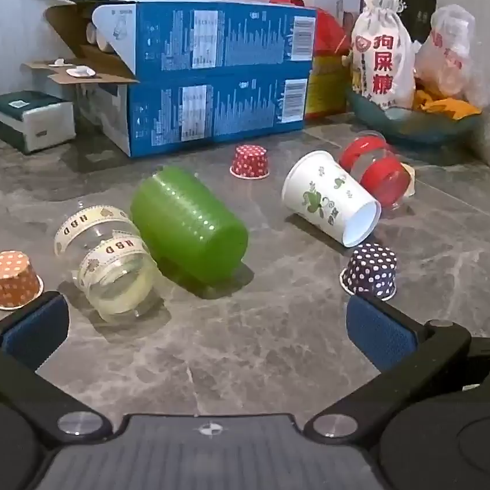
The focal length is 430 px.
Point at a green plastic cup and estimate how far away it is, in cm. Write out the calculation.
Pixel: (185, 226)
Opposite edges: (141, 183), (232, 272)
Span in pixels = sqrt((232 - 141)^2 + (272 - 183)^2) = 127 px
Real span: about 10.3 cm
Depth = focal length * real span / span in pixels = 430 * 10.3 / 127 = 34.9 cm
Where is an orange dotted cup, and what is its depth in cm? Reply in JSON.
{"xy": [11, 278], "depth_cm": 29.6}
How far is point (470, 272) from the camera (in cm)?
35.3
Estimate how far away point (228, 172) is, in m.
0.539
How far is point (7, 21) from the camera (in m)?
0.611
